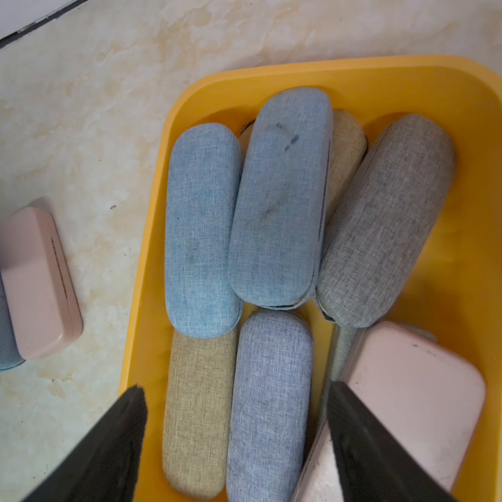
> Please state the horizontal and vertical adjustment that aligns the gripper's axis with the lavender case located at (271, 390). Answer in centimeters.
right: 2.5 centimeters, down: 10.7 centimeters
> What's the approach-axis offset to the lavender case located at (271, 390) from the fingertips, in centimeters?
8.7 centimeters
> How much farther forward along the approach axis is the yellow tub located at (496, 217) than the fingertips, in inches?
4.0 inches
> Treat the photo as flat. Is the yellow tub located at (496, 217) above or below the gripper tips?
above
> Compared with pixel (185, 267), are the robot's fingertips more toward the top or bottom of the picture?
bottom
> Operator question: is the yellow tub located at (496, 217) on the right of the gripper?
yes
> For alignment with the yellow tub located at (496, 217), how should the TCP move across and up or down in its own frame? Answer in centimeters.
right: 16.0 centimeters, up: 2.4 centimeters
